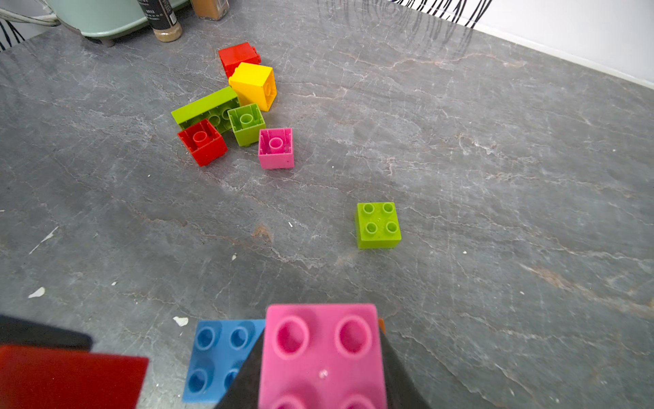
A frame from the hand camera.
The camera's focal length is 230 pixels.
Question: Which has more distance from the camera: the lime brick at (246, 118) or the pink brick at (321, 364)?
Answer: the lime brick

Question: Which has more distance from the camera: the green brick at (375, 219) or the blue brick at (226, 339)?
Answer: the green brick

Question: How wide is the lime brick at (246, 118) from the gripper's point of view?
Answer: 3.4 cm

